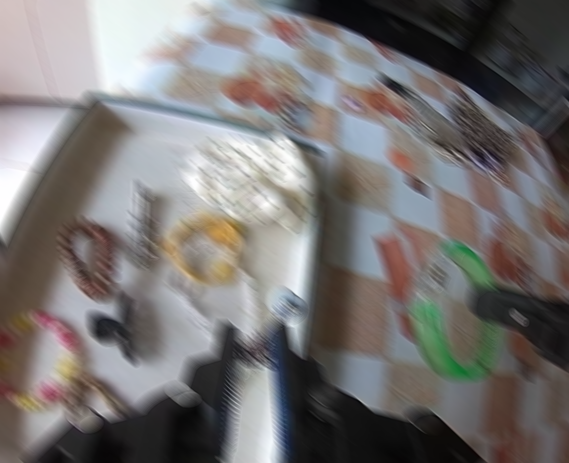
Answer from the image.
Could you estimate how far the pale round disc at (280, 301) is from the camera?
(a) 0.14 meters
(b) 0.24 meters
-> (a) 0.14 meters
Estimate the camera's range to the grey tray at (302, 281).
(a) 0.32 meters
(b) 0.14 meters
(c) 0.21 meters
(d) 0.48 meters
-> (c) 0.21 meters
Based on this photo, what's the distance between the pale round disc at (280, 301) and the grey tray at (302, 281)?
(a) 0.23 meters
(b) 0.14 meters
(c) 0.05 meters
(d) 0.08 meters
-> (d) 0.08 meters
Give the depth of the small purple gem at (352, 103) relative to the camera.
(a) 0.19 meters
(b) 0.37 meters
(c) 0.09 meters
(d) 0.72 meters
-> (b) 0.37 meters
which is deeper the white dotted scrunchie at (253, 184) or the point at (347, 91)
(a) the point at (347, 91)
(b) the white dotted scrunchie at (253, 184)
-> (a) the point at (347, 91)
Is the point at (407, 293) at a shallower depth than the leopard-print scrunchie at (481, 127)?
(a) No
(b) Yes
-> (b) Yes
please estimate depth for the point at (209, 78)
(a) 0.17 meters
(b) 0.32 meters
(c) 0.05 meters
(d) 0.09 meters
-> (b) 0.32 meters
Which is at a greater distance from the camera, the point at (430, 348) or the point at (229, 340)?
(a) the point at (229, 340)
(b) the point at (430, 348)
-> (b) the point at (430, 348)
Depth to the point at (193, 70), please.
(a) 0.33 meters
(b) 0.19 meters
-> (a) 0.33 meters
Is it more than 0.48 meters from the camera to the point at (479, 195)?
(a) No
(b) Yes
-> (a) No
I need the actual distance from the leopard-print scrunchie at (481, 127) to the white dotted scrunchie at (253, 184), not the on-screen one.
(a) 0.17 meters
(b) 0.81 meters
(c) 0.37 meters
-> (c) 0.37 meters
